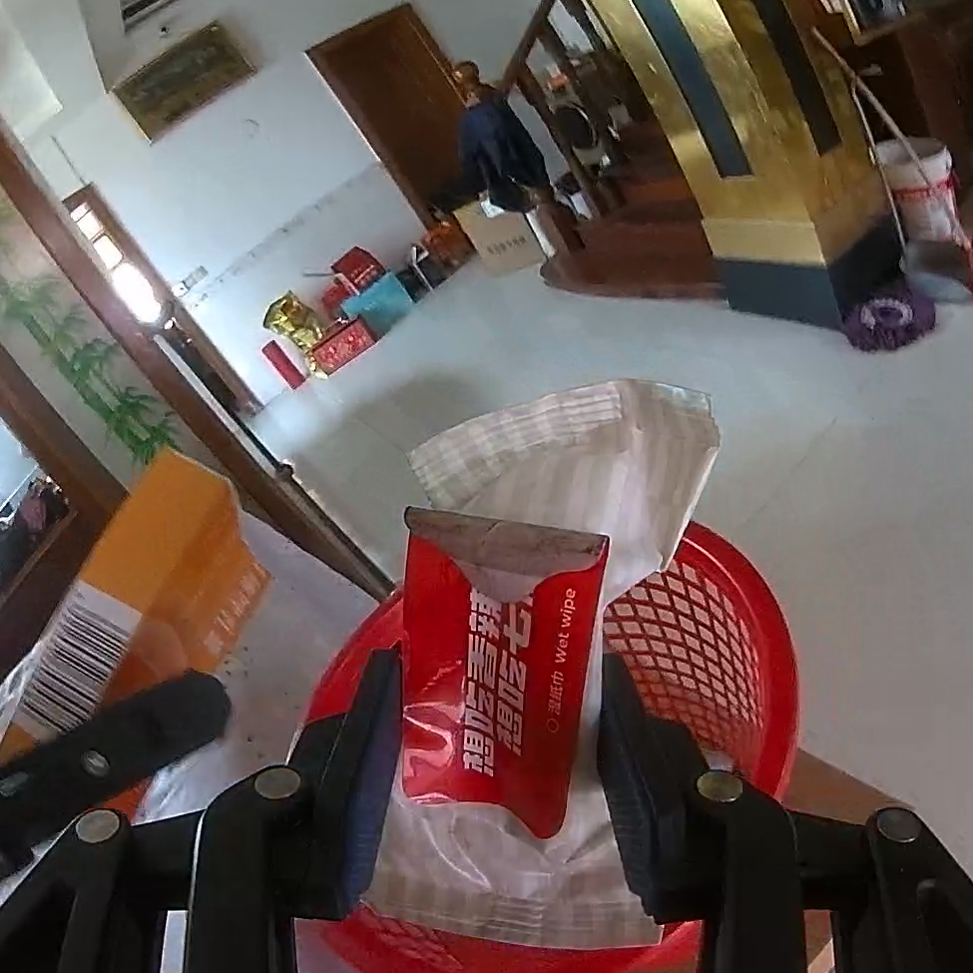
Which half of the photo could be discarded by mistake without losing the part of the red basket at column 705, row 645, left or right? left
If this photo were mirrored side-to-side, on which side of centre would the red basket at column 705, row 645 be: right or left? left
